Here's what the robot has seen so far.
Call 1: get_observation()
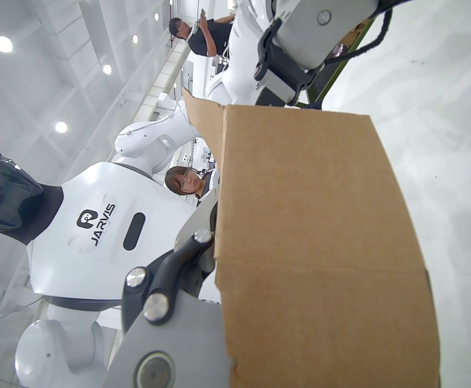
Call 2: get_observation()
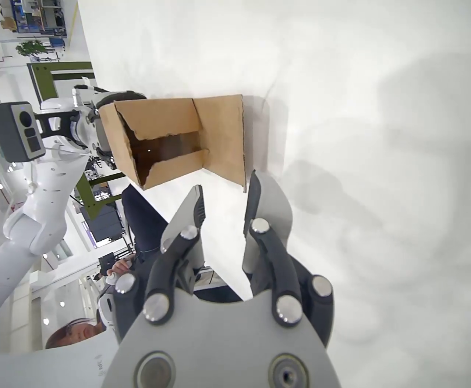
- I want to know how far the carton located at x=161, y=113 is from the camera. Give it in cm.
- 16.3 cm
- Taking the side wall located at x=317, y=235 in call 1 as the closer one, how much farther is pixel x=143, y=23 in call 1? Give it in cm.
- 467.5 cm
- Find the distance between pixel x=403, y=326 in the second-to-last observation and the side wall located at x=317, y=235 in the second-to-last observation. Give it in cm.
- 3.6 cm
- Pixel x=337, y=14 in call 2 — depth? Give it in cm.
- 7.9 cm
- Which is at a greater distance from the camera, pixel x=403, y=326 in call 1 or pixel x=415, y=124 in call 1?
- Pixel x=415, y=124 in call 1
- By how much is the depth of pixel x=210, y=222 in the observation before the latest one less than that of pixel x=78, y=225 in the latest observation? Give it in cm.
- 496.5 cm
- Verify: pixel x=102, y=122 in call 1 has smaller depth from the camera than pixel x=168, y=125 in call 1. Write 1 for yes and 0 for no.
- 0
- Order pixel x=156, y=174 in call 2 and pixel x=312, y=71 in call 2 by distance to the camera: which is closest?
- Pixel x=312, y=71 in call 2
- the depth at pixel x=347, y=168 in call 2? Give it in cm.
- 10.3 cm
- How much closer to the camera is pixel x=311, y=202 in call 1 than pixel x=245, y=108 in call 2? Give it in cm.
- 8.2 cm
